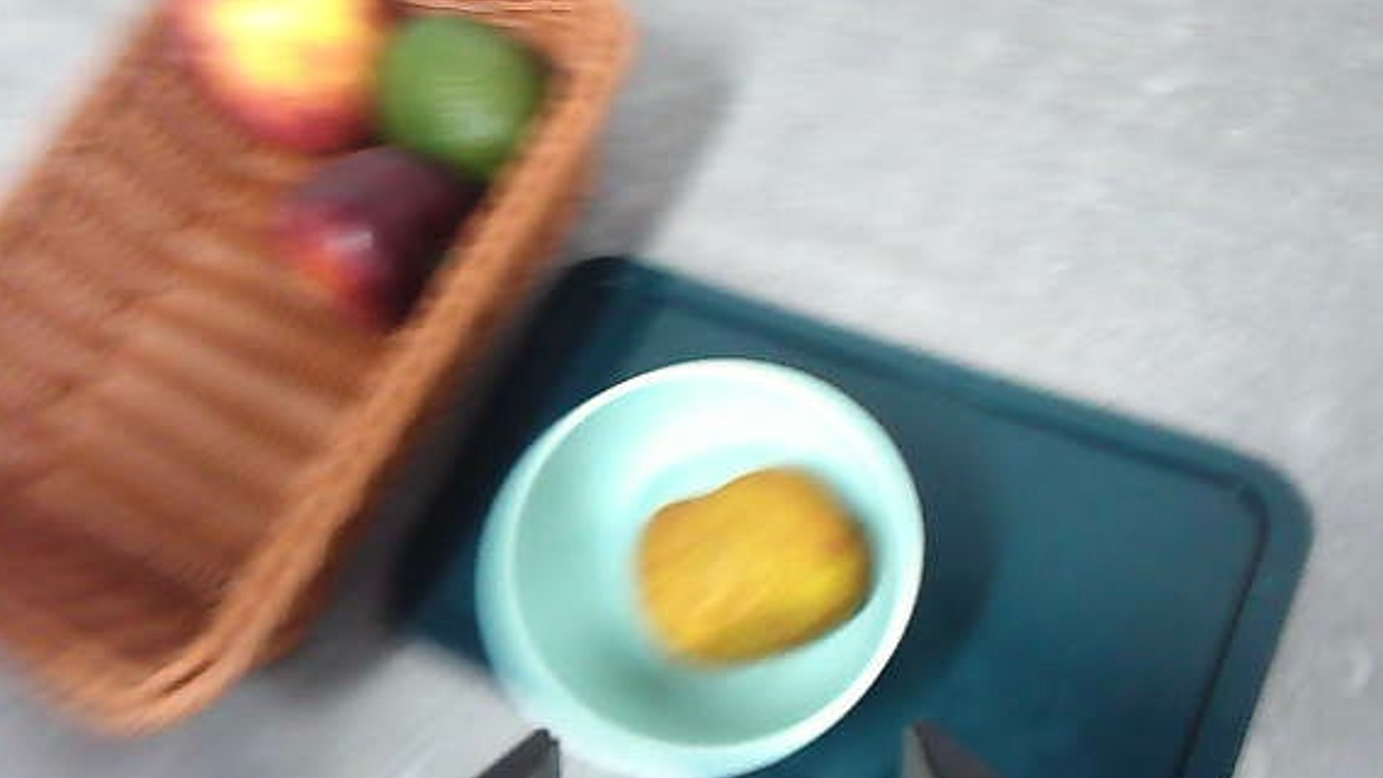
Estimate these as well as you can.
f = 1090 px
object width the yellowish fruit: 58 millimetres
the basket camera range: 411 millimetres
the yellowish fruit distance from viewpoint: 370 millimetres
